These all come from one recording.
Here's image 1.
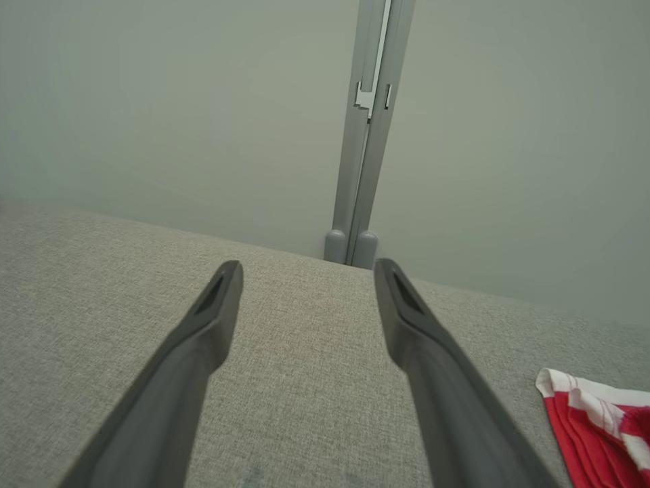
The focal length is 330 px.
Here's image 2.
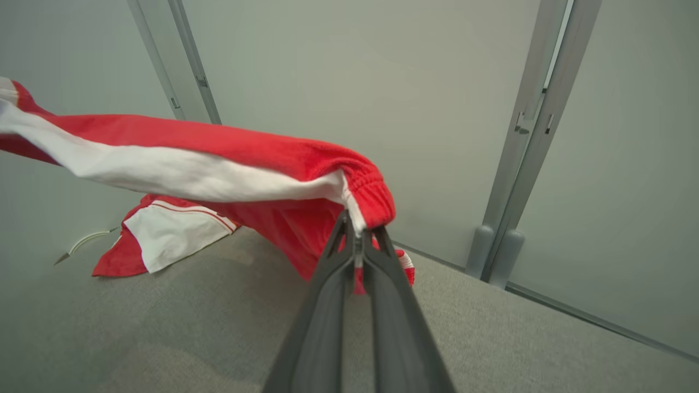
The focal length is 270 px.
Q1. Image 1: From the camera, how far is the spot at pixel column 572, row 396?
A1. 19.8 centimetres

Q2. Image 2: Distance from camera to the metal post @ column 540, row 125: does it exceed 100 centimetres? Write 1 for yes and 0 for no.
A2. 0

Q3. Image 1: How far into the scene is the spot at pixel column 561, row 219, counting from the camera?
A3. 50.1 centimetres

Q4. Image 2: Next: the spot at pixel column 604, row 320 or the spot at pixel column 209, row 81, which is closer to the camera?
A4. the spot at pixel column 604, row 320

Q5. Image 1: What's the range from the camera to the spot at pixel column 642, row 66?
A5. 38.3 centimetres

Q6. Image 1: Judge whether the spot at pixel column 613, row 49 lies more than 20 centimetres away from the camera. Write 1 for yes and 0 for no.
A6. 1

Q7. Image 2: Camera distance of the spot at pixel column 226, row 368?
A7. 26.0 centimetres

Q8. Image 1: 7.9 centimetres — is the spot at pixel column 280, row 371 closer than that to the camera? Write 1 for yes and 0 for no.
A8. 0

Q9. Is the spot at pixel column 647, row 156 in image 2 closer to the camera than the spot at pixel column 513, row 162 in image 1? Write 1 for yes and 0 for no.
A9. 1

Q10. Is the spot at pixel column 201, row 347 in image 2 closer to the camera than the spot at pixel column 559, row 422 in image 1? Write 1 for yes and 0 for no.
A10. 0

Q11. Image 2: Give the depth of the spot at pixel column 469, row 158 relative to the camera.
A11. 47.7 centimetres

